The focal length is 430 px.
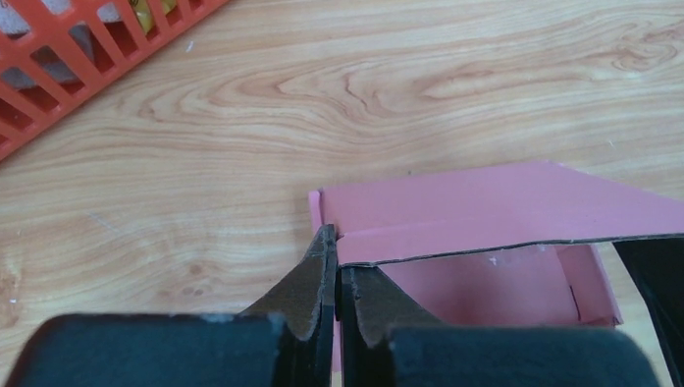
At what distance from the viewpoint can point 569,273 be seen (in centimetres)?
22.1

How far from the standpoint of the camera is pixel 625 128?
25.0cm

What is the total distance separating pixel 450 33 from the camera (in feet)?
0.85

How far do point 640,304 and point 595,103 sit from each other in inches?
4.61

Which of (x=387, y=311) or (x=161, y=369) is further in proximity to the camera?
(x=387, y=311)

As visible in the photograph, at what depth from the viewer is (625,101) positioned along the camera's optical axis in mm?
255

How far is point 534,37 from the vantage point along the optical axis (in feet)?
0.86

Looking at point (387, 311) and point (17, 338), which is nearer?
point (387, 311)

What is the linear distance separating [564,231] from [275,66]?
183mm

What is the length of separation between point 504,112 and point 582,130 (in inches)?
1.86

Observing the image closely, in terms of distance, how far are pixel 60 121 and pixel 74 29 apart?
2.61 inches

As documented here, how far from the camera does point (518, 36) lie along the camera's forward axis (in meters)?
0.26

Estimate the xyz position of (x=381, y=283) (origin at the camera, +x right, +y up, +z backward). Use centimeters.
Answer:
(0.9, -2.0, -9.6)

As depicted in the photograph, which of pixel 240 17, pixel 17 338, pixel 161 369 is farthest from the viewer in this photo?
pixel 240 17

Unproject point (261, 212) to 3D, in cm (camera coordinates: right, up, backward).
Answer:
(-4.2, -1.0, -22.4)

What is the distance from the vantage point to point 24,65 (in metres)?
0.17

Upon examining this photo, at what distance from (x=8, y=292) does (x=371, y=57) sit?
0.23 metres

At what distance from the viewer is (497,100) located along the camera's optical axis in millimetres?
249

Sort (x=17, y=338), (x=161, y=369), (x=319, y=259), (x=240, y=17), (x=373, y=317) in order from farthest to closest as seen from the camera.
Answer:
(x=240, y=17)
(x=17, y=338)
(x=319, y=259)
(x=373, y=317)
(x=161, y=369)

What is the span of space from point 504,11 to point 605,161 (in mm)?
111

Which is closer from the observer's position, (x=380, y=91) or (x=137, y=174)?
(x=137, y=174)

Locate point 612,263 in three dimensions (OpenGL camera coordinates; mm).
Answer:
(146, -38, -228)

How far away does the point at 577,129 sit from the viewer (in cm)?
24.7
